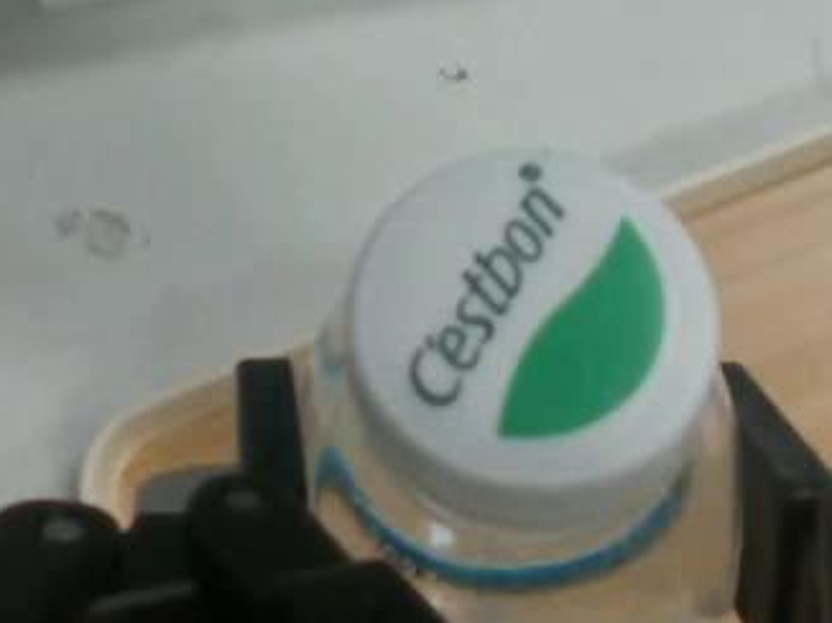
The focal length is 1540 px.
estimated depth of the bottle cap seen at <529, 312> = 14.3 cm.
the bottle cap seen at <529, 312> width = 3.3 cm.
